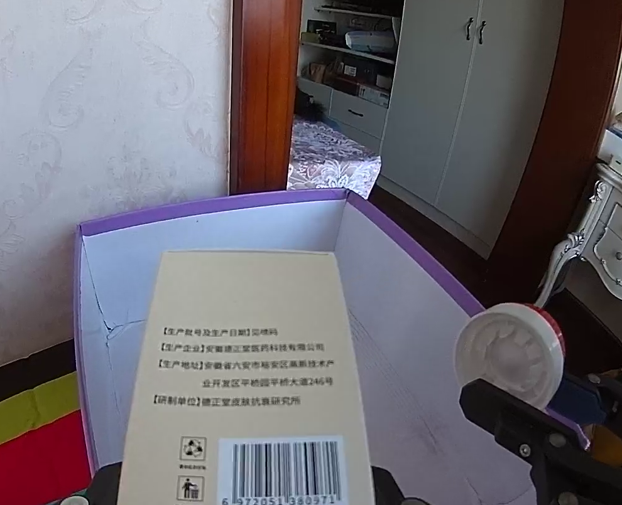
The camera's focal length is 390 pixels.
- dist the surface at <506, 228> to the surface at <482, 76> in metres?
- 0.72 m
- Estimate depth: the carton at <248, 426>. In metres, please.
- 0.08 m
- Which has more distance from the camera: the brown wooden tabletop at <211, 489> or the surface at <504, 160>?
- not in frame
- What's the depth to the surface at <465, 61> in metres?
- 1.64 m
